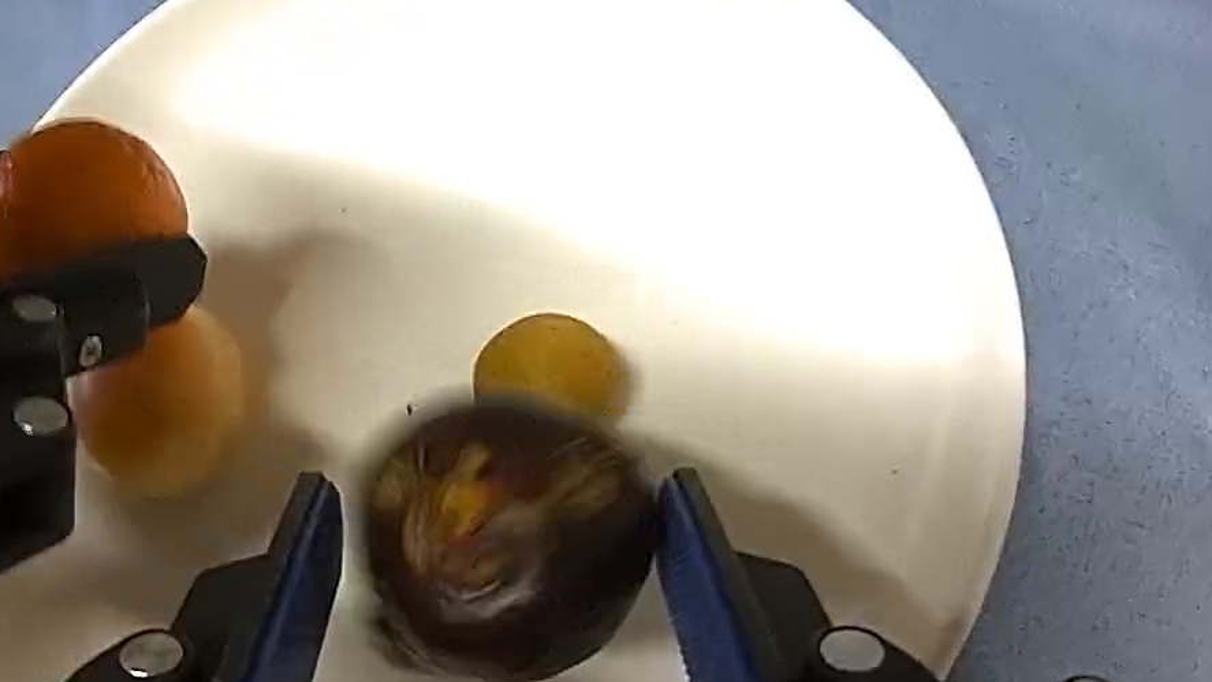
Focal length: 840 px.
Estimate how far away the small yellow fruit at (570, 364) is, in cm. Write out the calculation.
Actual size ≈ 3.0 cm
Opposite edges: (484, 346), (630, 378)
Size in pixels = sqrt((630 - 484)^2 + (378 - 346)^2) = 149 px
Distance from the camera = focal length * actual size / size in pixels = 840 * 3.0 / 149 = 16.9 cm
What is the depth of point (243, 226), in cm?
21.5
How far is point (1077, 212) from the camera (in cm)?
16.6
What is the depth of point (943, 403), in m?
0.139
